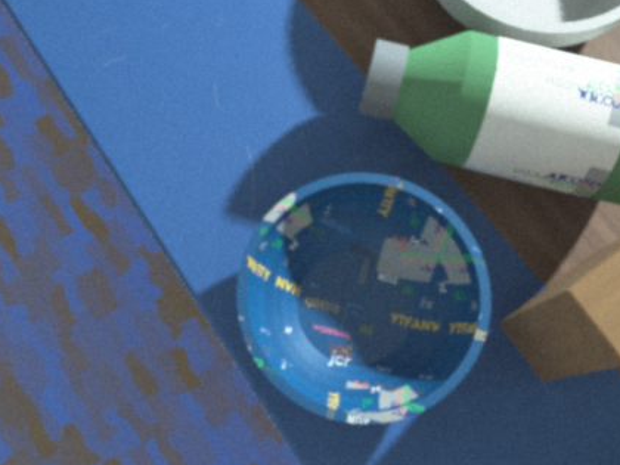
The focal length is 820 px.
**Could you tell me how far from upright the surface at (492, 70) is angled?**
86 degrees

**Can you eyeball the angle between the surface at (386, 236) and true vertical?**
46 degrees

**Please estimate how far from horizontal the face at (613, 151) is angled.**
38 degrees

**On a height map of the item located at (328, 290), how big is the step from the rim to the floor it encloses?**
3.1 cm

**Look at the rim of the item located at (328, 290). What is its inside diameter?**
8.8 cm

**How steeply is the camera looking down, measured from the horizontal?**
75 degrees

